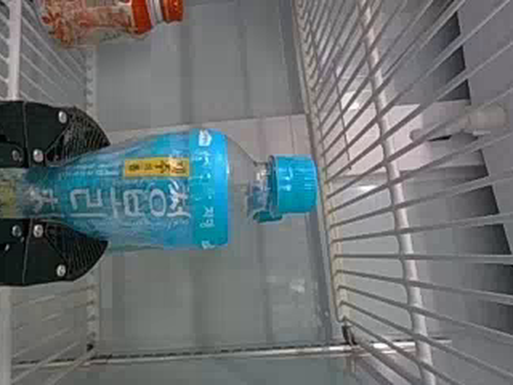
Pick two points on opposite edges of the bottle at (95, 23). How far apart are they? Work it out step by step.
True span ≈ 10.4 cm
Edges: (44, 23), (159, 23)
Span in pixels = 159 - 44 = 115 px
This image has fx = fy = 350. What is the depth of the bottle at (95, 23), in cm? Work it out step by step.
Distance from the camera = focal length · true span / span in pixels = 350 · 10.4 / 115 = 31.7 cm
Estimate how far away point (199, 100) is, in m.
0.468
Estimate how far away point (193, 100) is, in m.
0.468
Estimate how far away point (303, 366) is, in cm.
33.4
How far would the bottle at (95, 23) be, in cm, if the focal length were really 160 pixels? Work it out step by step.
Distance from the camera = focal length · true span / span in pixels = 160 · 10.4 / 115 = 14.5 cm
